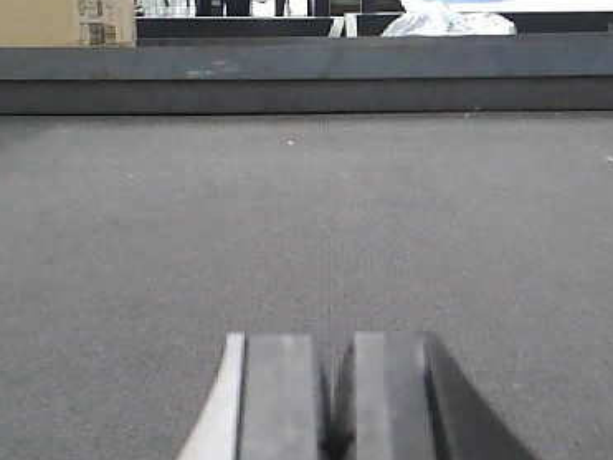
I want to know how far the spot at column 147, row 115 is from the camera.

about 91.2 cm

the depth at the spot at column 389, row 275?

about 52.8 cm

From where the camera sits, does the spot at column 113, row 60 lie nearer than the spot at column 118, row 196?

no

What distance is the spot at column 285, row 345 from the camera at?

about 11.1 cm

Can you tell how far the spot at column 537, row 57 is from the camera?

about 85.9 cm

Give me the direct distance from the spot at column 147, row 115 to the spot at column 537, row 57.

about 42.9 cm

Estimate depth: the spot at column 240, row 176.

about 71.7 cm

